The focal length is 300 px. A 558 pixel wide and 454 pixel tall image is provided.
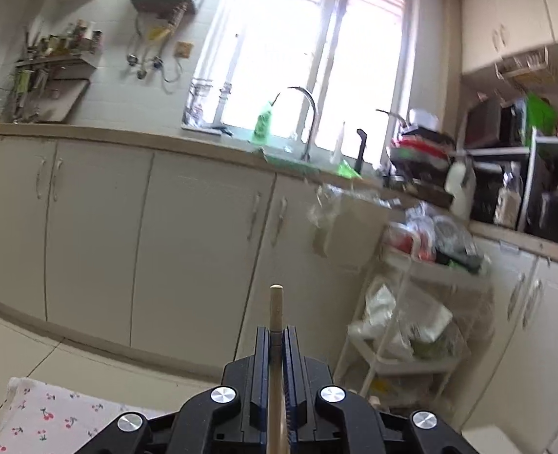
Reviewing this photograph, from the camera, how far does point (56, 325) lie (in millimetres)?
858

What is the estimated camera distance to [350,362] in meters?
0.899

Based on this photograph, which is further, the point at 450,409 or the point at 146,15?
the point at 146,15

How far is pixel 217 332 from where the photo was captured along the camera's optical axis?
928 millimetres

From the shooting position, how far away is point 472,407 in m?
0.700

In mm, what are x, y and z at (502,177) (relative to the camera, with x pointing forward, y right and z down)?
(988, 926, -234)

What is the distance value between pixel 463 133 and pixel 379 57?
2.135ft

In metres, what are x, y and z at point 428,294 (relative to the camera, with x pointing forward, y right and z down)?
(0.749, 0.419, 0.177)

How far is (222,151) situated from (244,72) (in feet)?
2.825

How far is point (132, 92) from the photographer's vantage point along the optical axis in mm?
1274

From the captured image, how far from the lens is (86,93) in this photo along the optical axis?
48.23 inches

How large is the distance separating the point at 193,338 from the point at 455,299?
2.847 feet

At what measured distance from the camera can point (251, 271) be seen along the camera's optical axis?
0.908 metres

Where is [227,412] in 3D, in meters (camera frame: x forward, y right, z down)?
(0.069, -0.014, 0.050)

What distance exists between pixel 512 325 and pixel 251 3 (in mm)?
1955

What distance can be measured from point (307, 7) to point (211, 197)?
1.427 meters

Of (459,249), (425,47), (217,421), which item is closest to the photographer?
(217,421)

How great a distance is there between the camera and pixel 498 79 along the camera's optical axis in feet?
3.706

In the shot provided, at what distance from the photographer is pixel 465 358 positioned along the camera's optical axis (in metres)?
0.814

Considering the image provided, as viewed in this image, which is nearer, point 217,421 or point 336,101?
point 217,421

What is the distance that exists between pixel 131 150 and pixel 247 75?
2.960 ft

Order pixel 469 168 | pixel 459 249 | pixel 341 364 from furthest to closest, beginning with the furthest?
pixel 469 168
pixel 341 364
pixel 459 249

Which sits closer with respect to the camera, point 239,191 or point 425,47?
point 239,191
